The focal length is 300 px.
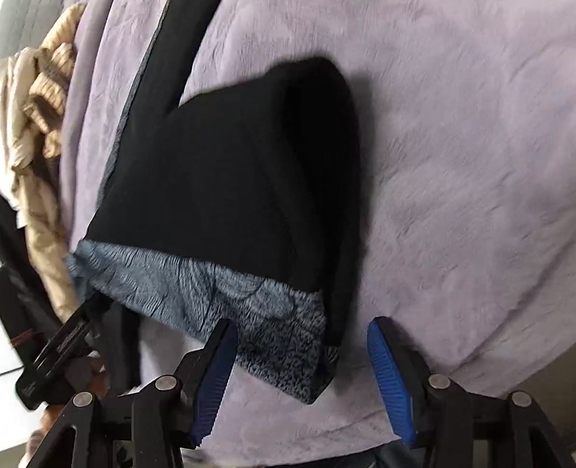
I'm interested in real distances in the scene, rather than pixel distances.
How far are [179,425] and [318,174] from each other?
89 millimetres

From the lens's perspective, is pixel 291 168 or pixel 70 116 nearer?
pixel 291 168

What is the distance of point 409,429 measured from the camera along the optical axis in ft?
0.191

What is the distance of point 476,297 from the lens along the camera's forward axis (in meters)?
0.079

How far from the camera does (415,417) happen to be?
0.059m

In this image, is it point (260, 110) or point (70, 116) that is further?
point (70, 116)

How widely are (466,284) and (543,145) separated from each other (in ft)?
0.167

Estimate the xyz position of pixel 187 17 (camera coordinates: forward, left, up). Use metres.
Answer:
(0.163, 0.073, 0.155)

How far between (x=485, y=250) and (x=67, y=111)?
60.4cm

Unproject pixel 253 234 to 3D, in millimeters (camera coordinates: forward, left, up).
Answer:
(114, 13, 0)

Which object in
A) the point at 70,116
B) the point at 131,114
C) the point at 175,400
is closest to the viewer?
the point at 175,400

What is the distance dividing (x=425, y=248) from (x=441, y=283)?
0.013 metres

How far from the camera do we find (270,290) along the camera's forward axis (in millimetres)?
115

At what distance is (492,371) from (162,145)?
0.583ft

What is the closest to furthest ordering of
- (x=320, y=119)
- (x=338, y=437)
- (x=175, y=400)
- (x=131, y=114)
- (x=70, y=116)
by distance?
(x=175, y=400), (x=320, y=119), (x=338, y=437), (x=131, y=114), (x=70, y=116)

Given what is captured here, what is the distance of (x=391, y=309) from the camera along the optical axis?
0.331 ft

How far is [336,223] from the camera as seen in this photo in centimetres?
10.3

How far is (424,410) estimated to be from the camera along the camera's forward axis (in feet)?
0.199

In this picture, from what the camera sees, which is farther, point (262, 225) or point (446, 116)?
point (262, 225)

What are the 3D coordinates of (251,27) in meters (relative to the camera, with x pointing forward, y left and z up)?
(0.122, 0.019, 0.103)

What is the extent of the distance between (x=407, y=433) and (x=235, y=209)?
97mm

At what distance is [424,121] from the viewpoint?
85 mm

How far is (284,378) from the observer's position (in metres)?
0.120
